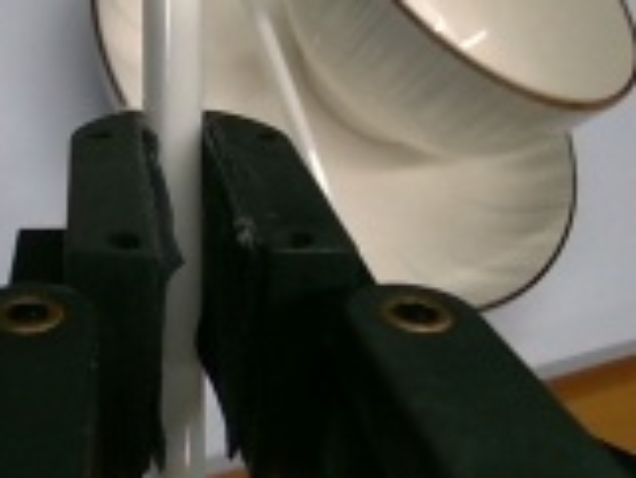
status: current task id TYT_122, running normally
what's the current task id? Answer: the current task id is TYT_122.
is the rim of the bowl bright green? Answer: no, it's brown
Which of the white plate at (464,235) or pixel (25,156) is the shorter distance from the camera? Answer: pixel (25,156)
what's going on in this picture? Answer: a dark gripper is closed around a white rod, with a cream bowl sitting on a matching plate behind it on a pale surface.
